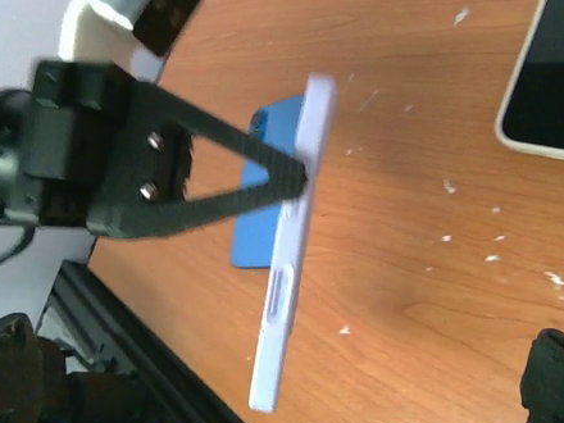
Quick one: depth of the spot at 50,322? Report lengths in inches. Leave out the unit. 27.0
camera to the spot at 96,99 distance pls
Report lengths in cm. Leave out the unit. 18.6
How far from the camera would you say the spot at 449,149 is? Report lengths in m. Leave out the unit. 0.313
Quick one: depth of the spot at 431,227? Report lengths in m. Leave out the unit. 0.309
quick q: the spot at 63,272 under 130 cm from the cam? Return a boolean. True
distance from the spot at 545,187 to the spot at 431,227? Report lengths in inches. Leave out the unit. 2.7
